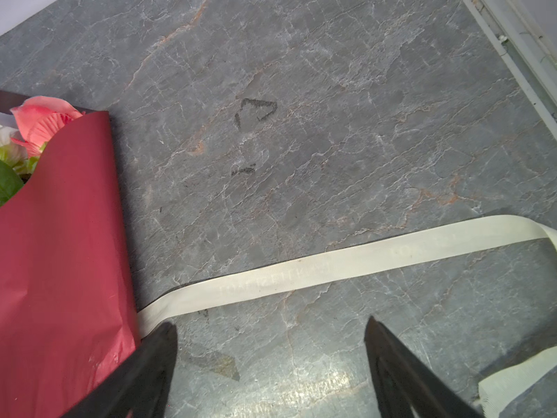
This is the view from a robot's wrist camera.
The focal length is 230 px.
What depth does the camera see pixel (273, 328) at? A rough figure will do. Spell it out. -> Twenty-three centimetres.
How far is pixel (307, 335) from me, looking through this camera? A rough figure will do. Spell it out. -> Twenty-two centimetres.
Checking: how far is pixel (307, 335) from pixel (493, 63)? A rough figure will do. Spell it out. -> Thirty centimetres.
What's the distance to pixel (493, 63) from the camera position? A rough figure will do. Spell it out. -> Twenty-three centimetres.
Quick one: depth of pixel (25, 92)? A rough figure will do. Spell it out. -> Thirty-one centimetres.
